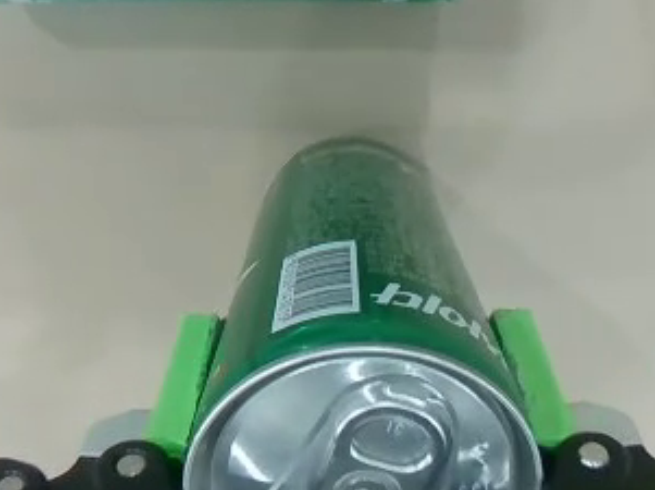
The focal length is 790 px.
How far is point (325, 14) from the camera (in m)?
0.216
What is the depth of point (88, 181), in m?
0.229
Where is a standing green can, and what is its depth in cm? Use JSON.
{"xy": [371, 242], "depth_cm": 13.7}
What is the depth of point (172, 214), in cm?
23.1
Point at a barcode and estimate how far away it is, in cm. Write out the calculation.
Position in the image: (318, 277)
Edge pixels: (276, 293), (357, 273)
Size in the image = √((357 - 276)² + (293 - 273)²) = 83 px
True size ≈ 1.3 cm
Depth = focal length · true size / size in the image = 790 · 1.3 / 83 = 12.4 cm
